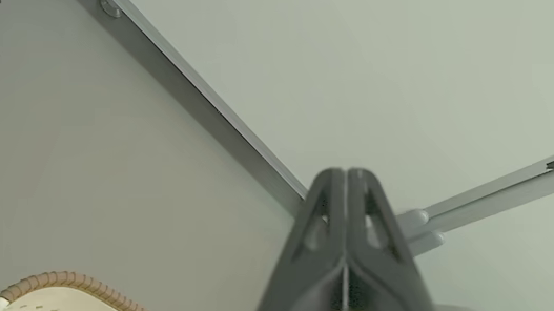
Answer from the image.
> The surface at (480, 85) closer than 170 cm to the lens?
yes
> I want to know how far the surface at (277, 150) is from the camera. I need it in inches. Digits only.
35
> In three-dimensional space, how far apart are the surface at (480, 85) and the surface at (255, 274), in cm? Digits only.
46
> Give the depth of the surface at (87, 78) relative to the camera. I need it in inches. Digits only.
29
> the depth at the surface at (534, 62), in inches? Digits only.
28
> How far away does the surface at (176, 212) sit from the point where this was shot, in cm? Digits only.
77
